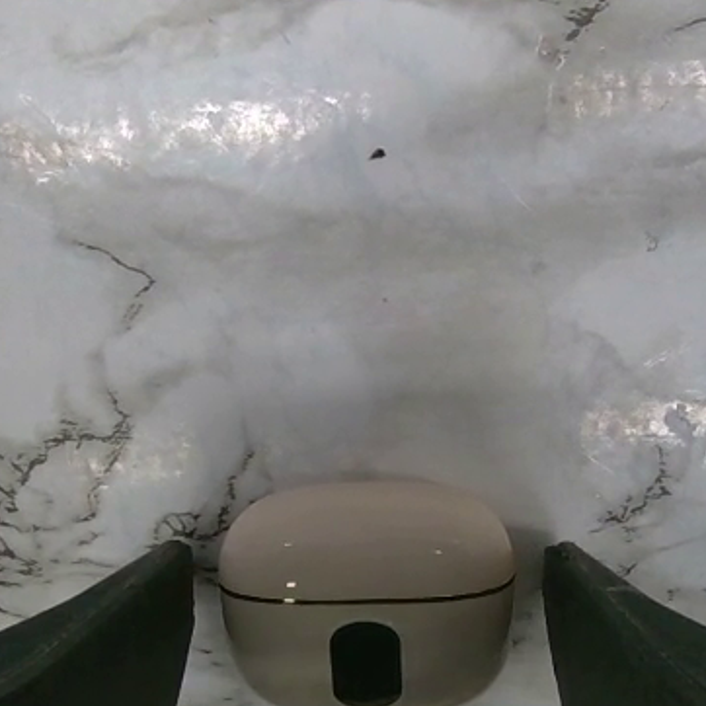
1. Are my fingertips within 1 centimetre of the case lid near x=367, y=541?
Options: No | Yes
No
